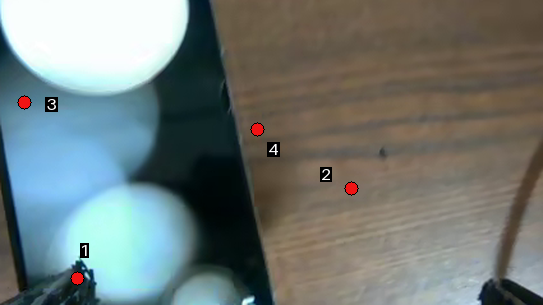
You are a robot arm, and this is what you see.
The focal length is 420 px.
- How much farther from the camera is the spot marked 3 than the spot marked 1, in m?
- 0.036 m
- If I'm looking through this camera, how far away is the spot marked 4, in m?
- 0.144 m
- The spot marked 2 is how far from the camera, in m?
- 0.146 m
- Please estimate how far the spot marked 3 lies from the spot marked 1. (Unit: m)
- 0.064 m
